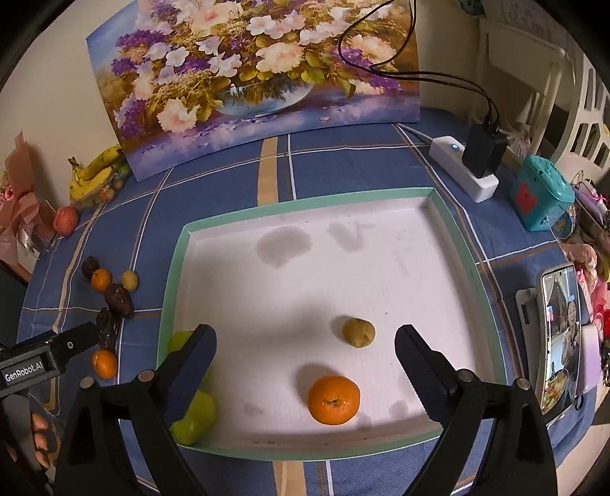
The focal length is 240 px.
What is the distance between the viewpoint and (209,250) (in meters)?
0.26

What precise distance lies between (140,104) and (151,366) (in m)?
0.43

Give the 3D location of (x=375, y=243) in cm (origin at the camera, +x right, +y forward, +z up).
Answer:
(7.3, 23.0, 1.8)

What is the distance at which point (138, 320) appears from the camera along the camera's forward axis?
0.734 ft

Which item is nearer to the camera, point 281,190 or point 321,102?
point 281,190

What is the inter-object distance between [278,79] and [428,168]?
0.898 feet

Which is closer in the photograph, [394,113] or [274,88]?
[274,88]

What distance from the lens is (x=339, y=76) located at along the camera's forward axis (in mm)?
292

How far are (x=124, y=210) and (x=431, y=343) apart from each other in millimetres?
510

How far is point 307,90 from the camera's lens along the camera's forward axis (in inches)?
12.29

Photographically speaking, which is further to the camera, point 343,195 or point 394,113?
point 394,113

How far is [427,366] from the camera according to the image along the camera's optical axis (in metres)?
0.07

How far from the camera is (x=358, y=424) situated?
0.15 m

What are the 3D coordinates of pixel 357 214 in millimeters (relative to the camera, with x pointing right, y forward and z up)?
(59, 250, 51)

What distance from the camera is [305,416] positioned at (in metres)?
0.16

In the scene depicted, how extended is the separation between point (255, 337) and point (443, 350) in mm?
167

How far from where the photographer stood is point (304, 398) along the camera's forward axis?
0.17 meters

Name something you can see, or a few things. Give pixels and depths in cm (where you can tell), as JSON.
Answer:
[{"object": "small tan fruit", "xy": [357, 331], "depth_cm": 17.0}, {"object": "tangerine", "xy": [334, 399], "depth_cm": 13.6}, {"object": "green fruit", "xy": [190, 415]}]
